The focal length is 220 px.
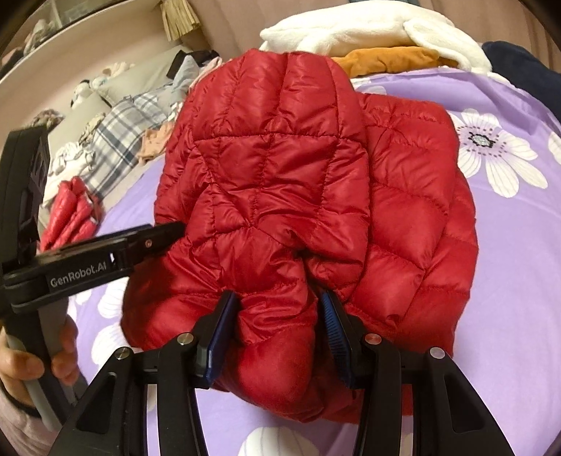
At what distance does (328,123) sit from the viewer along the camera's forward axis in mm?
112

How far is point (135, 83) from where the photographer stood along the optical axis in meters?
0.819

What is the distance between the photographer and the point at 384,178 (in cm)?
13.2

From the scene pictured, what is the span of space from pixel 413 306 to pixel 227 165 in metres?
0.128

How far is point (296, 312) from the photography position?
9.7 centimetres

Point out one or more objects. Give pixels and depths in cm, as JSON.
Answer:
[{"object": "orange garment", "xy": [388, 61], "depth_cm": 30.0}]

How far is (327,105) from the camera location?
11.3 cm

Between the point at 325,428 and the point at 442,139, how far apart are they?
207 millimetres

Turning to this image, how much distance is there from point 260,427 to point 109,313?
9.72 inches

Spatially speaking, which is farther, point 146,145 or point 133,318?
point 146,145

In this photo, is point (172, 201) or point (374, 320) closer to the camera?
point (374, 320)

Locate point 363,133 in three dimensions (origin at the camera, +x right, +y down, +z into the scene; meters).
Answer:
(0.048, -0.056, 0.120)

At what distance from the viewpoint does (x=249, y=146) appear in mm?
117

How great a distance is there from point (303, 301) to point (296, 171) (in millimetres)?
63

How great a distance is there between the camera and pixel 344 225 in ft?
0.352

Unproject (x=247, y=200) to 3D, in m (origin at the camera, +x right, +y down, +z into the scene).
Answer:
(-0.017, -0.014, 0.116)

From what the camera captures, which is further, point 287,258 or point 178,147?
point 178,147

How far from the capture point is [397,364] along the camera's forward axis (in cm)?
5.8
